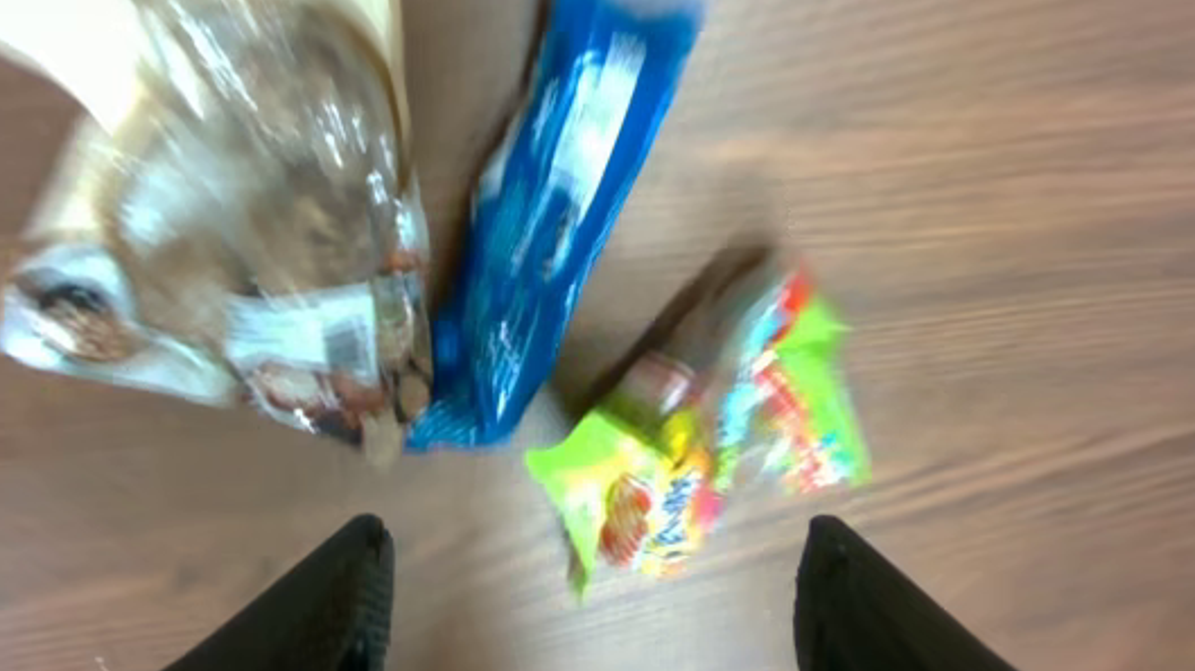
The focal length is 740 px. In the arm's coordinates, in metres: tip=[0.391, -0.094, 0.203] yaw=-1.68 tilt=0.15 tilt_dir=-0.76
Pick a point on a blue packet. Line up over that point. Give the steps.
Blue packet: at (554, 184)
Where the gripper would land: (539, 236)
Offset right in the image: about 0.005 m
Offset up in the image: about 0.018 m
Image right, in the arm's axes = (cos(yaw), sin(yaw)) = (cos(-1.68), sin(-1.68)) = (-0.109, -0.994)
Image up, in the arm's axes = (-sin(yaw), cos(yaw)) = (0.994, -0.109)
Move = offset right * image right + offset up * image up = 0.005 * (-0.109, -0.994) + 0.018 * (0.994, -0.109) = (0.017, -0.007) m
New position = tip + move = (0.391, -0.094) + (0.017, -0.007) = (0.408, -0.101) m
Length of the move = sqrt(0.017^2 + (-0.007)^2) = 0.018 m
Lined up already (within 0.02 m)? 0.018 < 0.02, so yes
